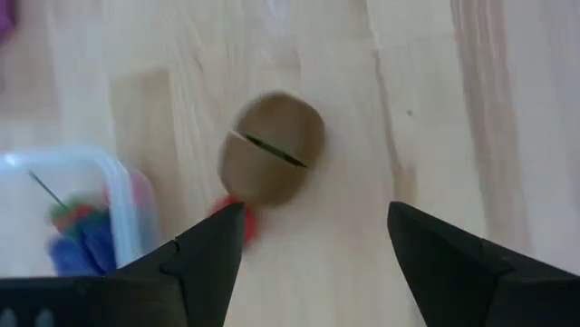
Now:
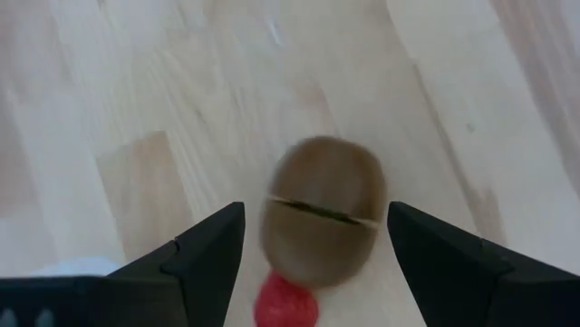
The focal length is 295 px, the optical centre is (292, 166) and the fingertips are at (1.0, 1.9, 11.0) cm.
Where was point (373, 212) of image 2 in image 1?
[310, 156]
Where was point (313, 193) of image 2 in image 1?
[266, 134]
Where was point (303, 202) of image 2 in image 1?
[256, 138]
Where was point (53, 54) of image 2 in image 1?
out of view
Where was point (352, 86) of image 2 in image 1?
[323, 60]
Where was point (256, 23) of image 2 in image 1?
out of view
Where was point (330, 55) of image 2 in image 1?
[312, 31]
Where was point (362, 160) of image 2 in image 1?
[309, 117]
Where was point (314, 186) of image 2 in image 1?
[268, 129]
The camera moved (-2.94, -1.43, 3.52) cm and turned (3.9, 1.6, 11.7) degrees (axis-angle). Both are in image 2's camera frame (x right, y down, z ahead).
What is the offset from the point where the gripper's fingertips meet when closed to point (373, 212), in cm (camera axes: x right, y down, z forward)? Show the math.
Same point in image 1: (310, 156)
Lens distortion: small
Corrected for the turn = (310, 156) rotated by (-3.9, -1.6, -11.7) degrees = (301, 173)
Parallax in x = 301 - 373 = -72 px
Pixels from centre = 301 - 292 = 9 px
Depth = (focal length * move right - pixels from centre * move ahead) / parallax = (295 * (-2.94) - 9 * 3.52) / (-72) = (-867.3 - 31.68) / (-72) = -898.98 / (-72) = 12.5 cm
Right of the camera = (x - centre x) * depth / focal length = (373 - 292) * 12.5 / 295 = 3.4 cm
Down from the camera = (y - centre y) * depth / focal length = (212 - 166) * 12.5 / 295 = 1.9 cm
From the fingertips = (right, down, depth) - fingertips = (3.4, 1.9, 12.5) - (1.0, 1.9, 11.0) = (2.4, 0.0, 1.5) cm
Would closing now pinch that exact spot? maybe
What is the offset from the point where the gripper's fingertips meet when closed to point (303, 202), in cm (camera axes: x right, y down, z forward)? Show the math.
Same point in image 1: (256, 138)
Lens distortion: small
Corrected for the turn = (256, 138) rotated by (-3.9, -1.6, -11.7) degrees = (245, 167)
Parallax in x = 245 - 303 = -58 px
Pixels from centre = 245 - 292 = -47 px
Depth = (focal length * move right - pixels from centre * move ahead) / parallax = (295 * (-2.94) - (-47) * 3.52) / (-58) = (-867.3 - (-165.44)) / (-58) = -701.86 / (-58) = 12.1 cm
Right of the camera = (x - centre x) * depth / focal length = (303 - 292) * 12.1 / 295 = 0.5 cm
Down from the camera = (y - centre y) * depth / focal length = (202 - 166) * 12.1 / 295 = 1.5 cm
From the fingertips = (right, down, depth) - fingertips = (0.5, 1.5, 12.1) - (1.0, 1.9, 11.0) = (-0.5, -0.4, 1.1) cm
Would closing now pinch that exact spot? maybe
